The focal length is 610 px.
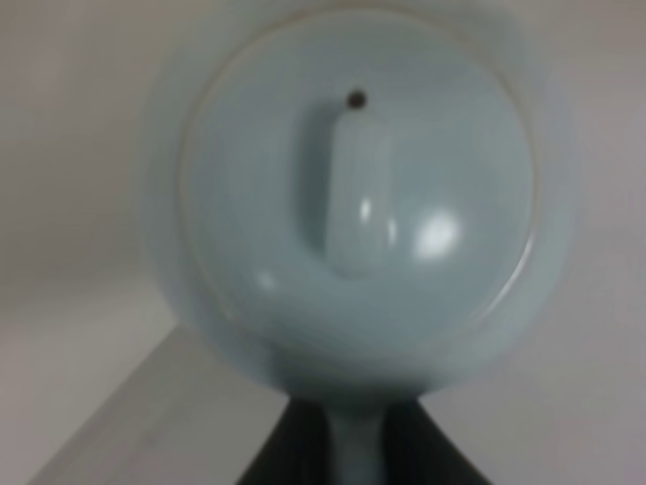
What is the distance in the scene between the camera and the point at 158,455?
310 mm

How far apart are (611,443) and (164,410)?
213 millimetres

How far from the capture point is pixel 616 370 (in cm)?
27.6

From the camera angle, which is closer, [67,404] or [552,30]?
[552,30]

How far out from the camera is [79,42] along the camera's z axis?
0.550 feet

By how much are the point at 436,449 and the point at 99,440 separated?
0.837ft

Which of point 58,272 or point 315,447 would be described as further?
point 58,272

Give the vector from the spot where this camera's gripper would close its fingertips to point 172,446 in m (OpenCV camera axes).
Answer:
(-0.080, 0.070, 0.189)

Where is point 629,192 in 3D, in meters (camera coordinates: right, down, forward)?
(0.129, -0.023, 0.257)

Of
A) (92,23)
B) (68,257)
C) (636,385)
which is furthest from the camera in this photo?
(636,385)

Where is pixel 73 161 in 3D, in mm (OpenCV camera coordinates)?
(-78, -27, 194)

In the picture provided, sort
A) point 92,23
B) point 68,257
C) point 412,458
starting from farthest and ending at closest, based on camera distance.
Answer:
point 68,257, point 92,23, point 412,458

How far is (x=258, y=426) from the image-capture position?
1.004ft

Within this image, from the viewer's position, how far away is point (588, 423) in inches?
11.11

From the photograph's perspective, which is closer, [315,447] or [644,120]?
[315,447]

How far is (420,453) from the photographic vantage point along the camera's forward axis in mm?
90

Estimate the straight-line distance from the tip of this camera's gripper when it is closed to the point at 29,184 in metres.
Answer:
0.128

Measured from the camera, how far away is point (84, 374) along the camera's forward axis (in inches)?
10.89

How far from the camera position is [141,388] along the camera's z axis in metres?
0.299

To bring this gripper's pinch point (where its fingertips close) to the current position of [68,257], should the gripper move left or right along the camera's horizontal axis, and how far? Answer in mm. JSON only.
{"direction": "left", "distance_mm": 96}

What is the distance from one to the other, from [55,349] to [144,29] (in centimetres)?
14.2

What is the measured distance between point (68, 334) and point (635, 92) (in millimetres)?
251

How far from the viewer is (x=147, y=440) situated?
1.011 ft

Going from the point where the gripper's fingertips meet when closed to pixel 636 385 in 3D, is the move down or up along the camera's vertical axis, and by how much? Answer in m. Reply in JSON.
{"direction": "down", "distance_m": 0.032}

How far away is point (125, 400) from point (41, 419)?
0.037 meters

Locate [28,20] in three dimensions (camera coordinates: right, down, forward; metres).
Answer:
(-0.074, -0.057, 0.155)

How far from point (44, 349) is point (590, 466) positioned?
9.79 inches
